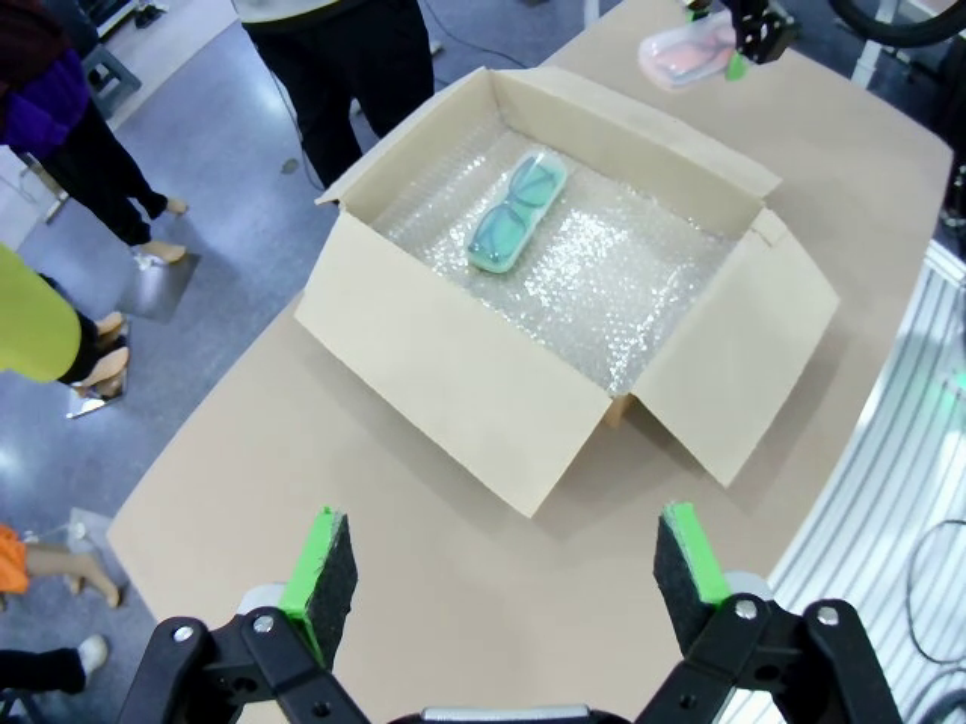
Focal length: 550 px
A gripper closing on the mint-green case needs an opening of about 5.0 centimeters.
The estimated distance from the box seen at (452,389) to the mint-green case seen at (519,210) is 23.3 centimeters.
